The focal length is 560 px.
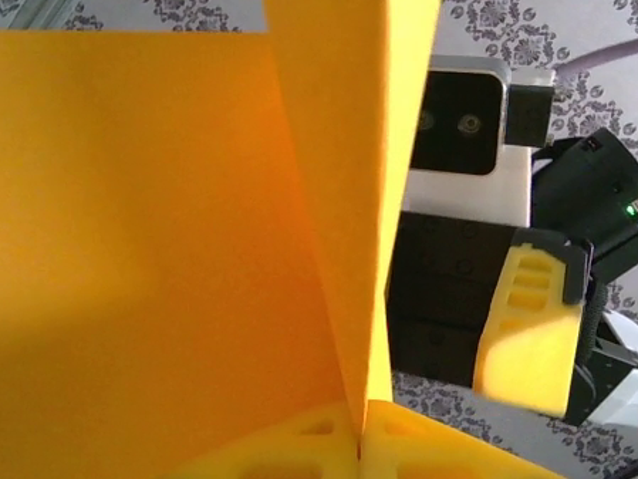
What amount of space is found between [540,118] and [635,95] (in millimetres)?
523

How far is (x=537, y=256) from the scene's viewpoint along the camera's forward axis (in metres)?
0.188

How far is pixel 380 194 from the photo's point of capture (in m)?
0.063

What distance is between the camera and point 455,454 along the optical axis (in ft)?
0.237

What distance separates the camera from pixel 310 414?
8.5 centimetres

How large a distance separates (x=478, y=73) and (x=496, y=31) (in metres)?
0.497

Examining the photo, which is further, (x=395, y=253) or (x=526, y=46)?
(x=526, y=46)

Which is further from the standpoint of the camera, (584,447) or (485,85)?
(584,447)

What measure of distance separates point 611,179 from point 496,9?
1.457 ft

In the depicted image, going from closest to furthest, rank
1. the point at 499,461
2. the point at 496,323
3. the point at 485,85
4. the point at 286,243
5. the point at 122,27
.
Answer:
the point at 499,461, the point at 286,243, the point at 496,323, the point at 485,85, the point at 122,27

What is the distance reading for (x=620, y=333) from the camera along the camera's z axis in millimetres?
338

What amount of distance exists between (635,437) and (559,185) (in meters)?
0.646

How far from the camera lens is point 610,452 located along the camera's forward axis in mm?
766

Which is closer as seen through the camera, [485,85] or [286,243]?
[286,243]

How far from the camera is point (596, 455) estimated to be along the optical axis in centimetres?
77.3

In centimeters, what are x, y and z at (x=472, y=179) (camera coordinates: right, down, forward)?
(6.2, -2.4, 22.2)

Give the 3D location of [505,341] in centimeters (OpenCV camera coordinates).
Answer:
(5.0, 2.7, 14.7)

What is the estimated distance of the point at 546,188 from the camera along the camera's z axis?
0.913ft

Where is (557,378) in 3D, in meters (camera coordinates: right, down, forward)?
(0.068, 0.040, 0.156)

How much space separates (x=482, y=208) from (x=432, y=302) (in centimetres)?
4.3

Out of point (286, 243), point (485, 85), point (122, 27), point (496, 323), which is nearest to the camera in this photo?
point (286, 243)

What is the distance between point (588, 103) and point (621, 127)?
0.049 m

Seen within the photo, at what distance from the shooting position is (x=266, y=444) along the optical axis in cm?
7.6
